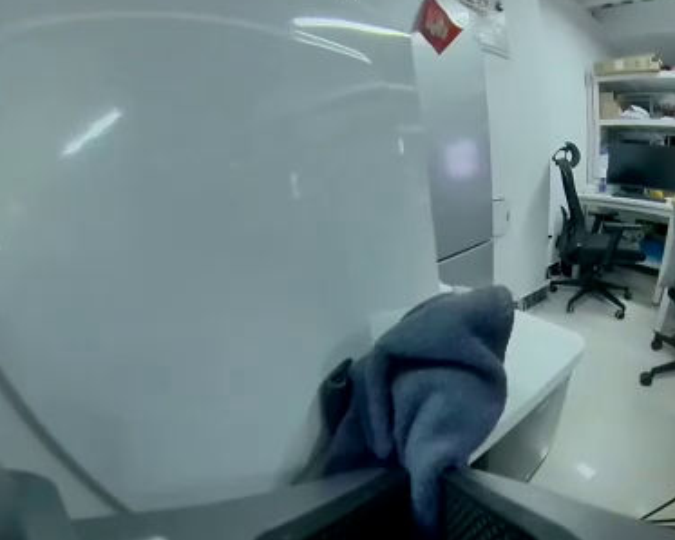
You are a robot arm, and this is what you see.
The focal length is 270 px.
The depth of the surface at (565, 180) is 1.28 m.
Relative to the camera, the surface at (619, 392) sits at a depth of 0.68 m.
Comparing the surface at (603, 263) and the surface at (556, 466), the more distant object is the surface at (603, 263).
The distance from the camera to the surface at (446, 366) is 0.09 m.
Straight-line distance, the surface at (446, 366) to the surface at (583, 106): 3.03 m.
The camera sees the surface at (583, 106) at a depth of 1.70 m.
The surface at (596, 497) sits 0.40 m from the camera.
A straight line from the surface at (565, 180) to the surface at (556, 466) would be 1.59 m long.
